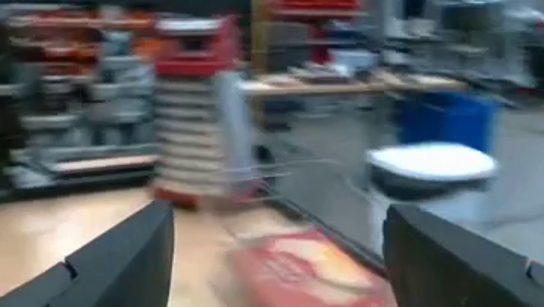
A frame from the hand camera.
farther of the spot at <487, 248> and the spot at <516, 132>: The spot at <516, 132>
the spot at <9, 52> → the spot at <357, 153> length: 3.18 m
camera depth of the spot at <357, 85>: 2.83 m
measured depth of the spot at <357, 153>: 3.57 m
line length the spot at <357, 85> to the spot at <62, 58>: 1.59 m
